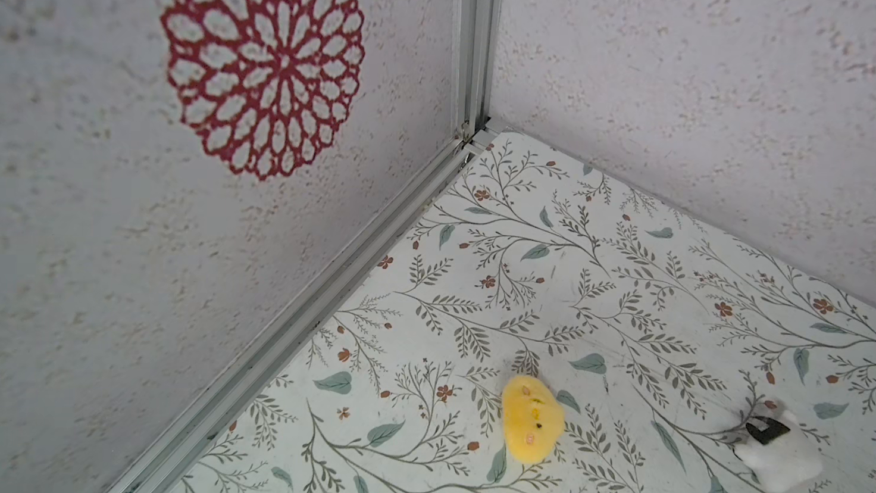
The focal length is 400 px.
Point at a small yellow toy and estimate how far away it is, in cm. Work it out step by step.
Location: (531, 409)
Endpoints: (503, 420), (564, 417)
Apparent size = sqrt((564 - 503)**2 + (420 - 417)**2) = 61 px
Physical size ~ 4.7 cm
Distance from the camera = focal length * physical size / apparent size = 400 * 4.7 / 61 = 30.8 cm
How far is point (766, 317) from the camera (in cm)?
37.2
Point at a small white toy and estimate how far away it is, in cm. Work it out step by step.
Location: (777, 452)
Endpoints: (749, 467), (803, 434)
Apparent size = sqrt((803 - 749)**2 + (467 - 434)**2) = 63 px
Physical size ~ 4.6 cm
Distance from the camera = focal length * physical size / apparent size = 400 * 4.6 / 63 = 29.2 cm
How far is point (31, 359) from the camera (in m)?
0.255
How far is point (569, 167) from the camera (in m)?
0.468
